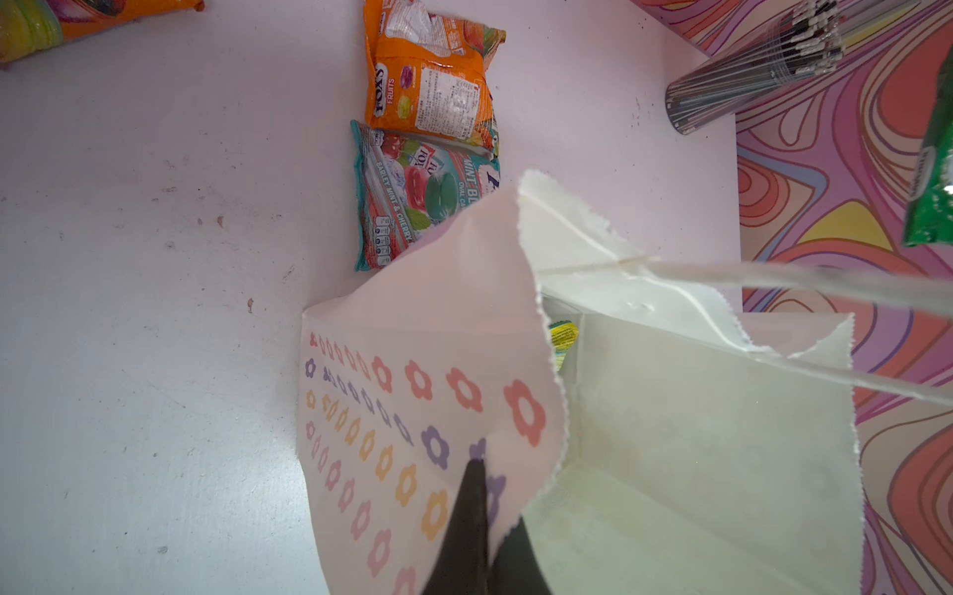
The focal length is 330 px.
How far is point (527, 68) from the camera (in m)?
0.41
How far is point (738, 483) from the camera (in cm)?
19.8
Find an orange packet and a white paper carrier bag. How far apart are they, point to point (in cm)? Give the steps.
Orange packet: at (432, 52), depth ≈ 30.5 cm
White paper carrier bag: at (676, 472), depth ≈ 22.6 cm
Difference in the image plane ≈ 36.6 cm
Depth difference = 30.5 − 22.6 = 7.9 cm
Total distance = √(difference in the image plane² + depth difference²) = √(36.6² + 7.9²) = 37.4 cm
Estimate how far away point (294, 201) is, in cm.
28.1
